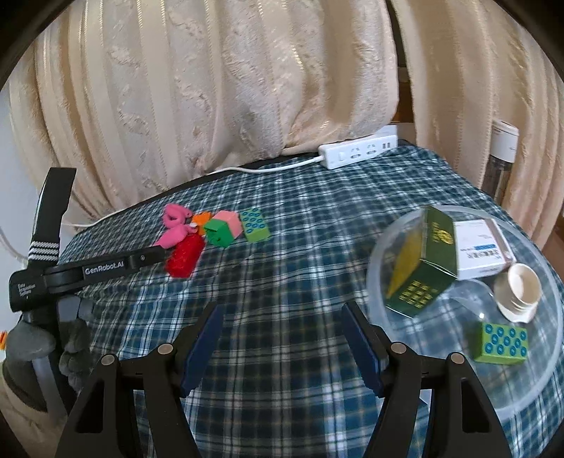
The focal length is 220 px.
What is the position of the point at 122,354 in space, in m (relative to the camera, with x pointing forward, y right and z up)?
(0.175, -0.183, -0.122)

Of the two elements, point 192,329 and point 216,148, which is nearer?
point 192,329

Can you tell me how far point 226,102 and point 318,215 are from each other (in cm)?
28.2

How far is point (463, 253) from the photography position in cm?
15.4

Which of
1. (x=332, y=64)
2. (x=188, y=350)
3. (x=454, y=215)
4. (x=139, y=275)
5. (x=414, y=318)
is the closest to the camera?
(x=188, y=350)

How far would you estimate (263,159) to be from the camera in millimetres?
467

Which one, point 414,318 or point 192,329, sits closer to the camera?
point 192,329

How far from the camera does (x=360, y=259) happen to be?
0.215 metres

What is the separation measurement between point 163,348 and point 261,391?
4.02 inches

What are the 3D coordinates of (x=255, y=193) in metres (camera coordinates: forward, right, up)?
(0.373, -0.049, 0.096)

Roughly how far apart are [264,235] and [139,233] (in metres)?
0.299

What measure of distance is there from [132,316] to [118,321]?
0.027m

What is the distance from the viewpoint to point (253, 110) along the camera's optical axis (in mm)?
344

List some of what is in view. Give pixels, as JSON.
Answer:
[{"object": "clear round plastic bowl", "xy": [377, 254]}]

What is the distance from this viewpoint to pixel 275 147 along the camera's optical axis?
16.69 inches

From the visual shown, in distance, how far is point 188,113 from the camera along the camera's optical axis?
0.386m

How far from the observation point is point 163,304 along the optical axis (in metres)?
0.224

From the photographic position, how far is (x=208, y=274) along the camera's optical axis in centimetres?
24.6
